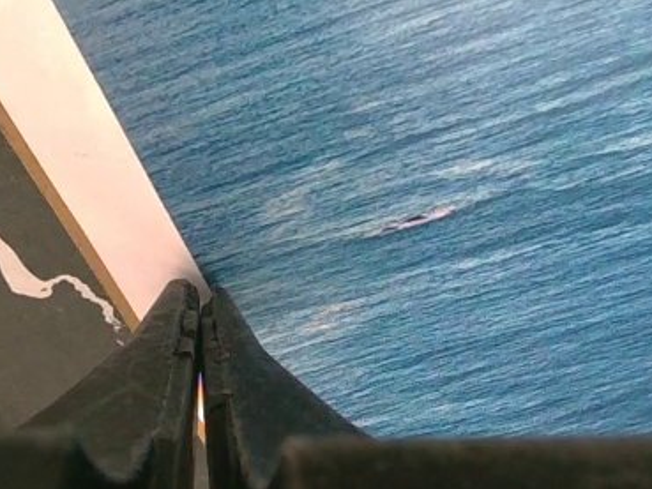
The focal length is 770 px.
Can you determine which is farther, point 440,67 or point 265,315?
point 265,315

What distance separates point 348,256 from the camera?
0.148 m

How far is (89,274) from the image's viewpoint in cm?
14.8

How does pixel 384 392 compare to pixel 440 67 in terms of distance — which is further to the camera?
pixel 384 392

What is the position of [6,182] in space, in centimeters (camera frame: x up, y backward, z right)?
(1.1, -13.4, -5.9)

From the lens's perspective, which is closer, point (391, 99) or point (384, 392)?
point (391, 99)

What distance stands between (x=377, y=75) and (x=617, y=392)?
0.092 metres

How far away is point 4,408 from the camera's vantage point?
171 mm

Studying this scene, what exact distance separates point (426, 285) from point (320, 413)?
72 millimetres

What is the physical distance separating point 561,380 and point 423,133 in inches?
2.69

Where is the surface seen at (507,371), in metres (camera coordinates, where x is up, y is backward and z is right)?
(-0.026, -0.168, 0.037)

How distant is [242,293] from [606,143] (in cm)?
7.1

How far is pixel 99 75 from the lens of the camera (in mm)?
121

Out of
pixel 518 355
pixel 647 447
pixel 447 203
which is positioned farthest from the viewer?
pixel 518 355

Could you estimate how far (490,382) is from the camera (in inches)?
6.68

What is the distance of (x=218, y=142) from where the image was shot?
0.131 meters

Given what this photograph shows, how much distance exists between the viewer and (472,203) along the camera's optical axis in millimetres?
143

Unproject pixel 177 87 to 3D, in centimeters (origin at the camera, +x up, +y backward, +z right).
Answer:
(2.6, -12.3, -2.5)

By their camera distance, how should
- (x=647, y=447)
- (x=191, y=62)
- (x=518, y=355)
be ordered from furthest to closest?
(x=518, y=355) > (x=191, y=62) > (x=647, y=447)

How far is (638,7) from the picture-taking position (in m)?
0.122

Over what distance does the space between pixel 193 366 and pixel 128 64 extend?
0.051 metres

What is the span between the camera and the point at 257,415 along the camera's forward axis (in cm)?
8.2

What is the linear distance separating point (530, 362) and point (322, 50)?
0.272 feet
